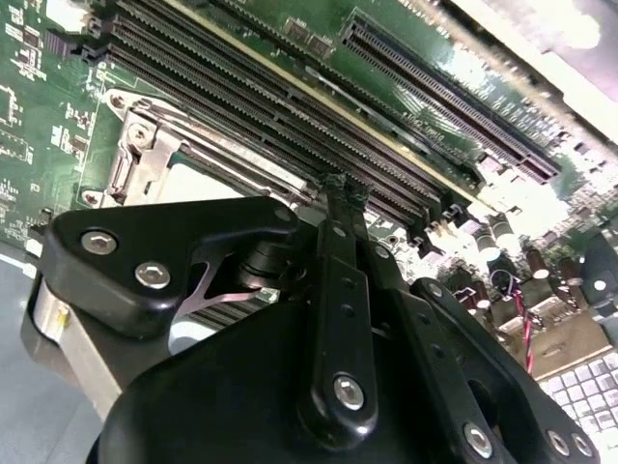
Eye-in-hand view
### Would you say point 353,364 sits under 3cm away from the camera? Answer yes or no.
no

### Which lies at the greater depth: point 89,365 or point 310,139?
point 310,139

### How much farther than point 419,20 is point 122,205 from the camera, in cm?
5.6cm

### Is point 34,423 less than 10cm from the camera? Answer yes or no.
no

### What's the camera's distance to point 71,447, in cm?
16.8cm

